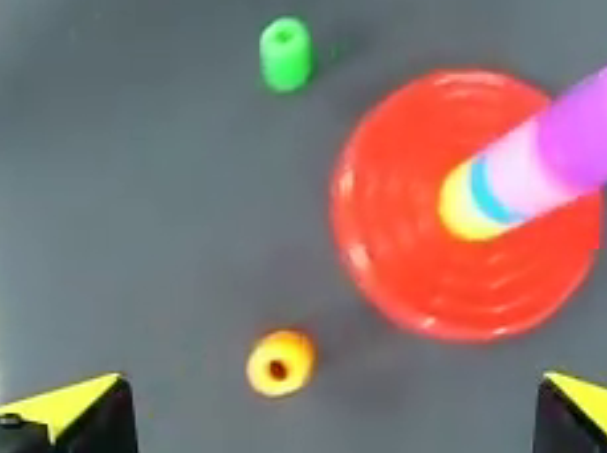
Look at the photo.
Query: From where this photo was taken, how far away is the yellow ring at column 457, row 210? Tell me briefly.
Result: Looks like 0.303 meters.
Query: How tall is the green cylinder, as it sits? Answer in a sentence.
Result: Its top is 0.052 meters up.
